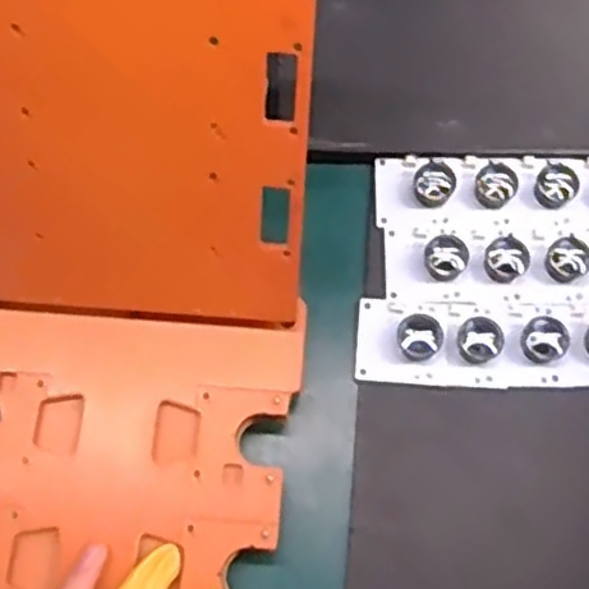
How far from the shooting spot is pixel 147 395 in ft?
1.321

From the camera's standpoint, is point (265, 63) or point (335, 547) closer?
point (265, 63)

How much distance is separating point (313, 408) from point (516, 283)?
129mm

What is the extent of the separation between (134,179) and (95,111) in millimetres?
35

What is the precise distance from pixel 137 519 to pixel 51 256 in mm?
128

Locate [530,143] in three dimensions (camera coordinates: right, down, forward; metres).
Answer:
(0.136, -0.087, 0.467)

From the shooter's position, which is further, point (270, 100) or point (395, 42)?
point (395, 42)

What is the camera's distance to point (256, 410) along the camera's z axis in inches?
15.71

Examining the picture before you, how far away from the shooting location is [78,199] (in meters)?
0.373

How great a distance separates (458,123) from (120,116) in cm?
21.0

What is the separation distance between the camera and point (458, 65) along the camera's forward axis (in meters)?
0.481

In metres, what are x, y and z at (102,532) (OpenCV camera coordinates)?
(-0.087, 0.107, 0.384)

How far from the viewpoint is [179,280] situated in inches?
15.40

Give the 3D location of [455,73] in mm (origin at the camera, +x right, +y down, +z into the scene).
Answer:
(96, -132, 480)

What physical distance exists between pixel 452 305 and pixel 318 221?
0.087m

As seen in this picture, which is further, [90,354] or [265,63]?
[90,354]

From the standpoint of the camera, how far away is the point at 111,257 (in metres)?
0.389

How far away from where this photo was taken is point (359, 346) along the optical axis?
43.6cm

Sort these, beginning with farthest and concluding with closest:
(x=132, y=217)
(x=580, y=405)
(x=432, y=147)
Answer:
(x=432, y=147), (x=580, y=405), (x=132, y=217)

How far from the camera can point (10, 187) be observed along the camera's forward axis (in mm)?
370

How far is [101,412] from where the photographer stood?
401 millimetres

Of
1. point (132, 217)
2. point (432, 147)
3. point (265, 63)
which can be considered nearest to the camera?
point (265, 63)

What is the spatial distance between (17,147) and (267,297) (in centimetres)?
13.0
